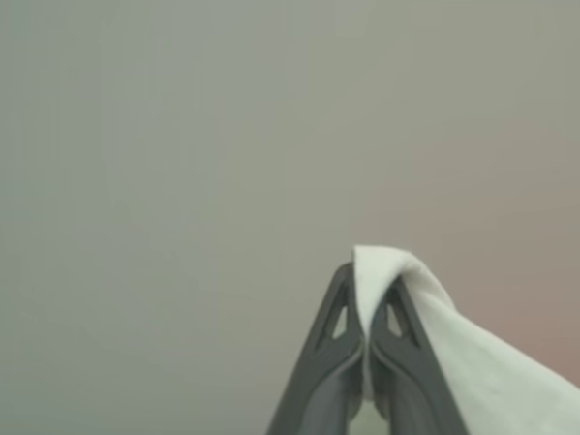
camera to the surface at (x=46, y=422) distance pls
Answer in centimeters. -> 44.7 cm
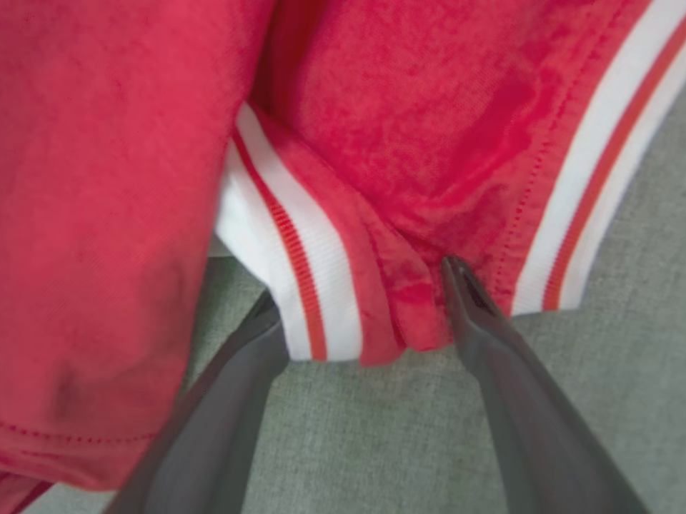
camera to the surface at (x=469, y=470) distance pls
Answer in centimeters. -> 8.9 cm
